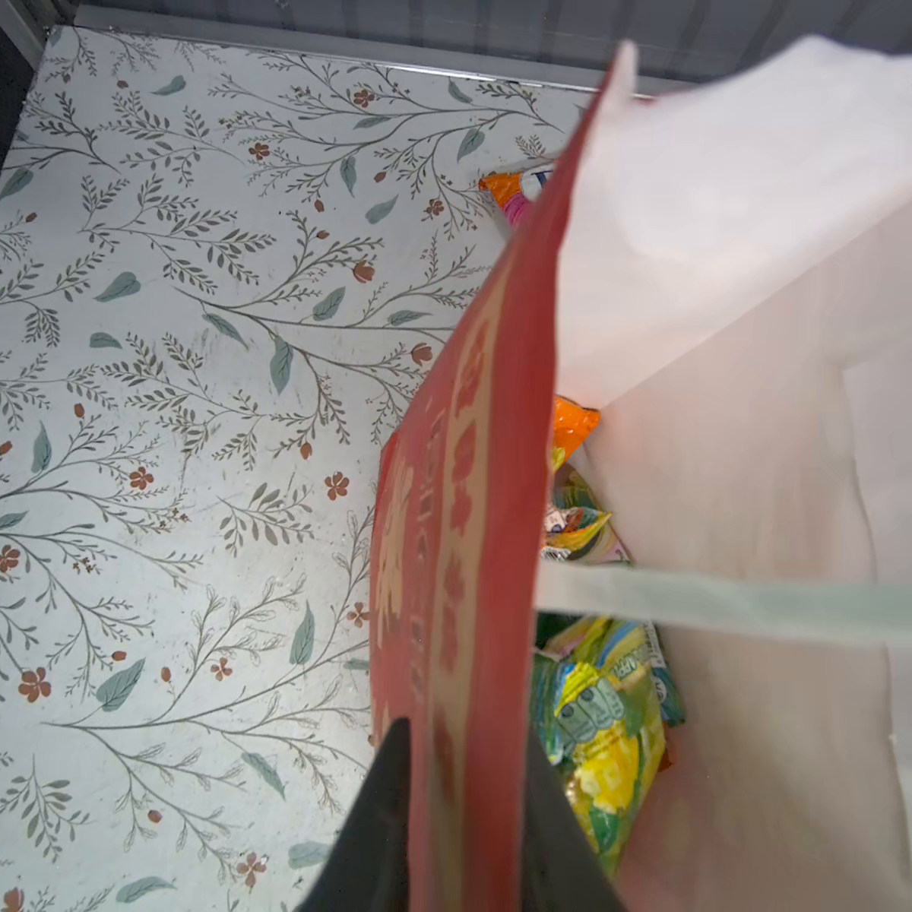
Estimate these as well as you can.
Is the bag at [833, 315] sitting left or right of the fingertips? right
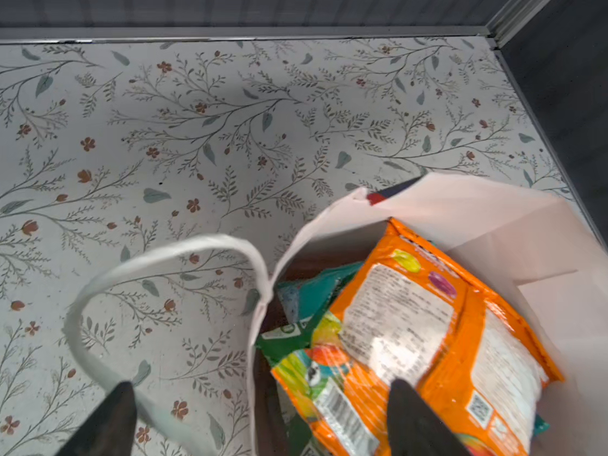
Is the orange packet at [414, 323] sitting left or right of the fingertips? right
